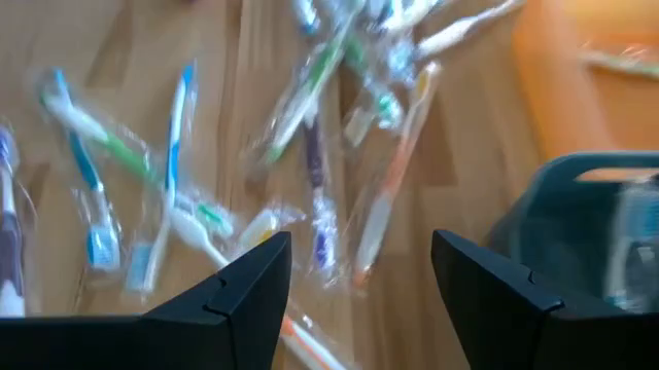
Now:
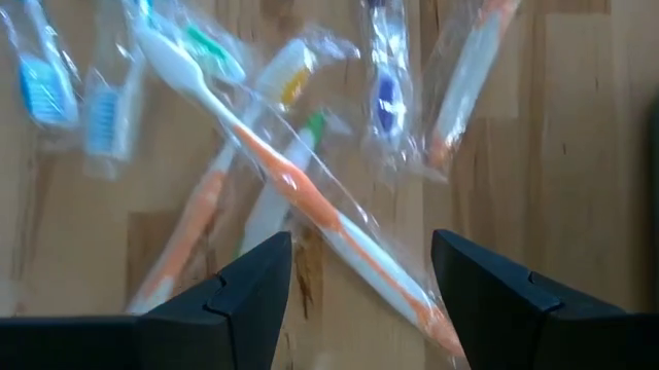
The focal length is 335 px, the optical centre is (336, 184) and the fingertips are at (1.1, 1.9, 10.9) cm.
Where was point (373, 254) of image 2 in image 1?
[316, 351]
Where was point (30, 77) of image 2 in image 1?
[95, 239]
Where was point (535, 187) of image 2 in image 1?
[425, 299]
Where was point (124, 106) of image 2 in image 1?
[154, 256]
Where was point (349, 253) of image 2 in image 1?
[300, 350]
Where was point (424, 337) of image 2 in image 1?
out of view
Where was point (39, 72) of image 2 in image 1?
[101, 235]
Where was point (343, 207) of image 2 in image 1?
[296, 318]
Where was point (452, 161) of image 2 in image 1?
[368, 283]
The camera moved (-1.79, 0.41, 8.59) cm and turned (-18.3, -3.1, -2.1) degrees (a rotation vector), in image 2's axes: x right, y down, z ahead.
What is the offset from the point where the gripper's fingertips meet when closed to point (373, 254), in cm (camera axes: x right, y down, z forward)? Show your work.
Same point in image 1: (316, 351)
Lens distortion: small
Without the rotation = (316, 351) rotated by (18.3, 3.1, 2.1) degrees = (332, 232)
Parallax in x = 332 - 373 = -41 px
Pixels from centre = 332 - 336 = -4 px
Depth = (focal length × move right - pixels from centre × move ahead) / parallax = (335 × (-1.79) - (-4) × 8.59) / (-41) = (-599.65 - (-34.36)) / (-41) = -565.29 / (-41) = 13.8 cm
Right of the camera = (x - centre x) × depth / focal length = (373 - 336) × 13.8 / 335 = 1.5 cm
Down from the camera = (y - centre y) × depth / focal length = (254 - 184) × 13.8 / 335 = 2.9 cm
From the fingertips = (right, down, depth) - fingertips = (1.5, 2.9, 13.8) - (1.1, 1.9, 10.9) = (0.4, 1.0, 2.9) cm
Would the fingertips close on that exact spot? no
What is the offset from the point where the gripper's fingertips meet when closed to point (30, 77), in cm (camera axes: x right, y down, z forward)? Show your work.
Same point in image 1: (95, 239)
Lens distortion: small
Without the rotation = (95, 239) rotated by (18.3, 3.1, 2.1) degrees = (121, 123)
Parallax in x = 121 - 30 = 91 px
Pixels from centre = 121 - 336 = -215 px
Depth = (focal length × move right - pixels from centre × move ahead) / parallax = (335 × (-1.79) - (-215) × 8.59) / 91 = (-599.65 - (-1846.85)) / 91 = 1247.2 / 91 = 13.7 cm
Right of the camera ≈ -12.7 cm
Down from the camera ≈ -4.4 cm
From the fingertips = (right, down, depth) - fingertips = (-12.7, -4.4, 13.7) - (1.1, 1.9, 10.9) = (-13.8, -6.3, 2.8) cm
Would the fingertips close on that exact spot? no
